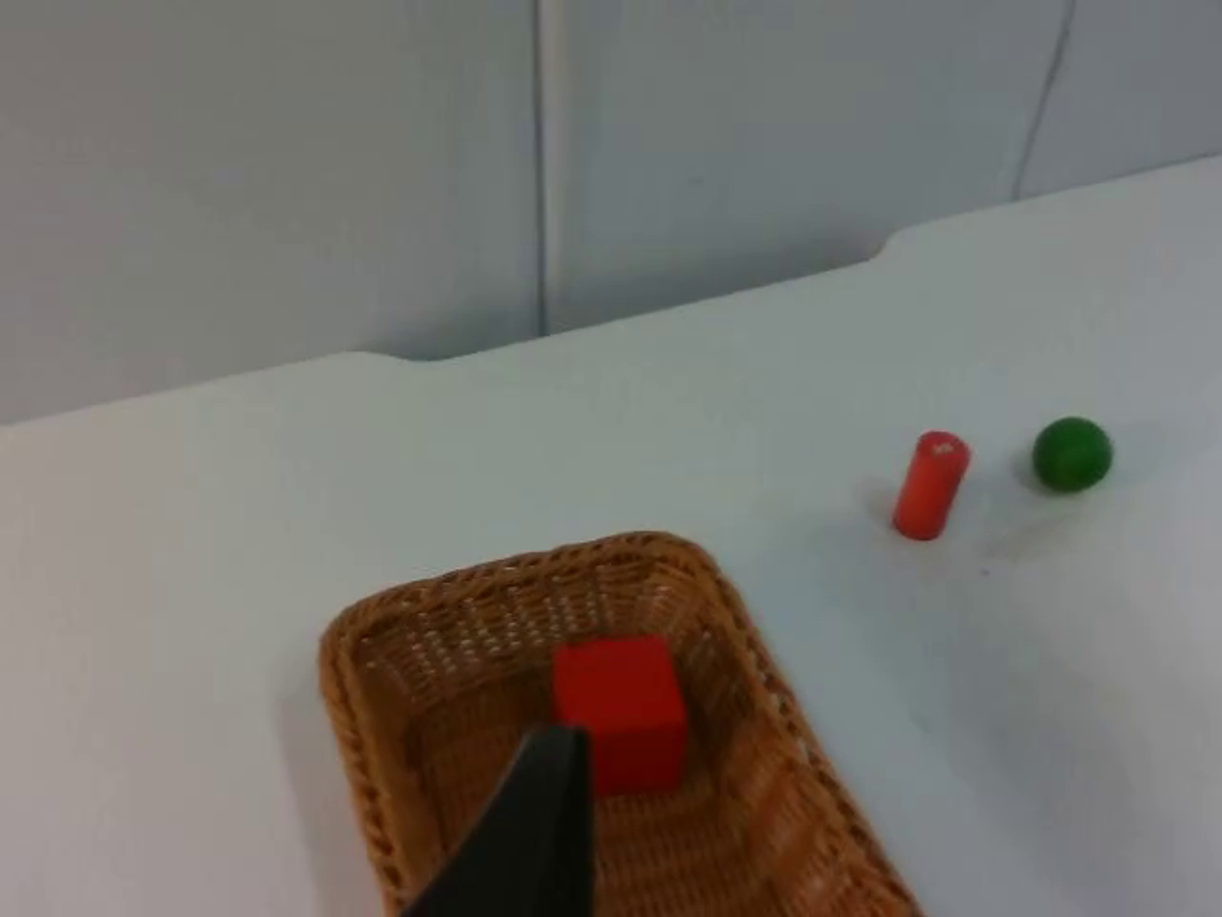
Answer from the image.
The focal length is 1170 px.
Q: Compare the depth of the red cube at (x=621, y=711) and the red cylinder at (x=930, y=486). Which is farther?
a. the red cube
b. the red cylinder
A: b.
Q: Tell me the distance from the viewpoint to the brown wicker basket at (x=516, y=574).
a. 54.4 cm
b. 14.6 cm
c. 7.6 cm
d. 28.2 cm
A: a.
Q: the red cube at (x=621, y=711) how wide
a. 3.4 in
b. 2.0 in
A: b.
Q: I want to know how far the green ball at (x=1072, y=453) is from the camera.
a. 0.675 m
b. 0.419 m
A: a.
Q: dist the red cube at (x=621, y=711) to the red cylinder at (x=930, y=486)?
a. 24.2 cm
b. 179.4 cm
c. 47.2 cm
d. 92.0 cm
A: a.
